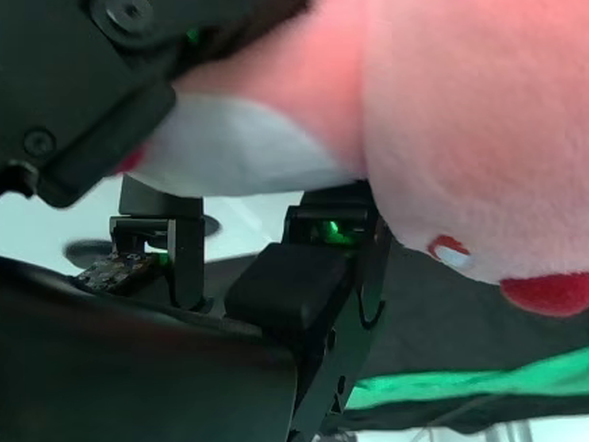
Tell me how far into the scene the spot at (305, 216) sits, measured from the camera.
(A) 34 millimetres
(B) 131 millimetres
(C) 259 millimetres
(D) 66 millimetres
B

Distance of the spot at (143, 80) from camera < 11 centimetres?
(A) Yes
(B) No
A

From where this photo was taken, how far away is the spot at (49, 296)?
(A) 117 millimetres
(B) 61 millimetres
B

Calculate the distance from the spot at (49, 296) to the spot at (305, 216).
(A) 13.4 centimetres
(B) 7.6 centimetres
B

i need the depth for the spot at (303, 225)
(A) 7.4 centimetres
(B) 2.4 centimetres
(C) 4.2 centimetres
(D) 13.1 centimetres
D

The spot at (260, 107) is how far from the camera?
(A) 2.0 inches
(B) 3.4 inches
B

